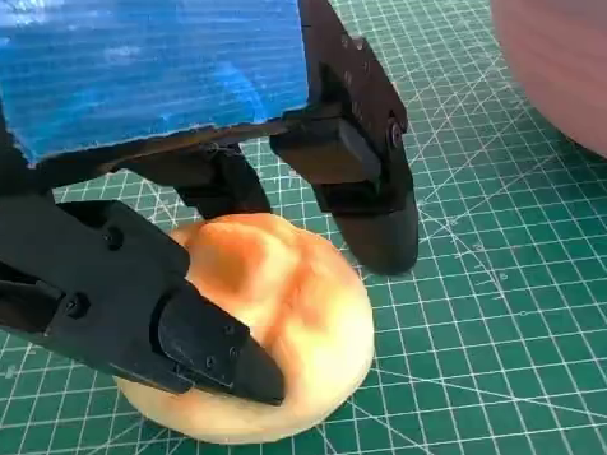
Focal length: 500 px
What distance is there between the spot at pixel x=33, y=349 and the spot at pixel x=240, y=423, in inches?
~3.9 inches.
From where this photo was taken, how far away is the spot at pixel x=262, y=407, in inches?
~4.9 inches.
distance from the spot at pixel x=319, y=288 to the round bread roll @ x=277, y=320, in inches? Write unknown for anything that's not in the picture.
~0.5 inches.
